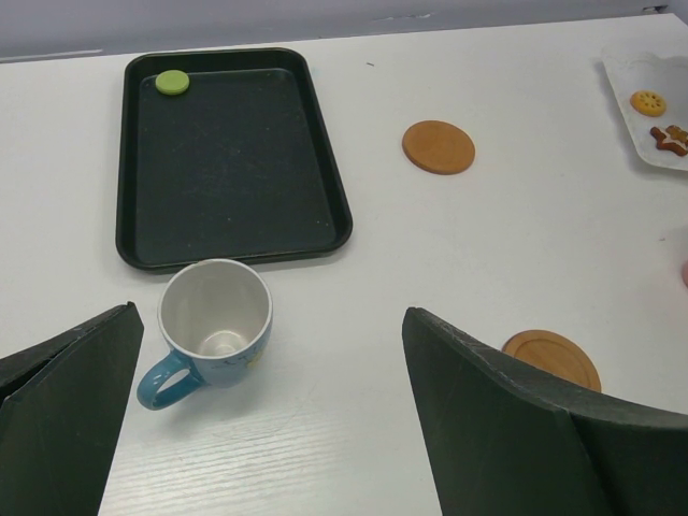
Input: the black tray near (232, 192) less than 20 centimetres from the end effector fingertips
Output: no
